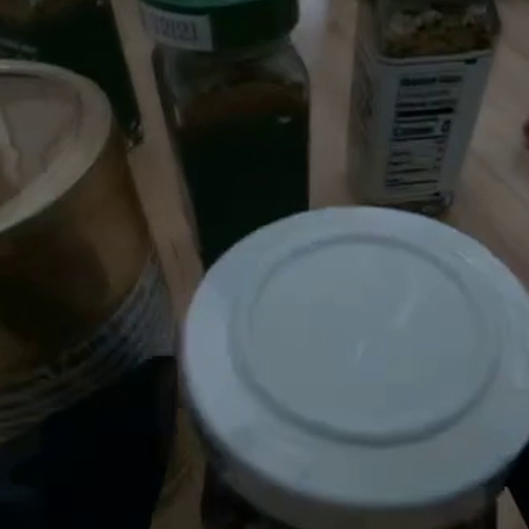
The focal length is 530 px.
Input: Would a left-to-right scan of this photo reach the round lid at <368, 363> before the dark green lid at <196, 20>?
Output: No.
Input: A laser rangefinder at the camera fires one pulse that strikes both the green-lidded jar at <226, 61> and the round lid at <368, 363>. Does the reflection off the green-lidded jar come back earlier?
Output: No.
Input: Which way should the camera pan to push the round lid at <368, 363> further from the centre of the view, right or left?
Output: Left.
Input: If the dark green lid at <196, 20> and the round lid at <368, 363> swapped places, would the dark green lid at <196, 20> look smaller to the camera afterward?
Output: No.
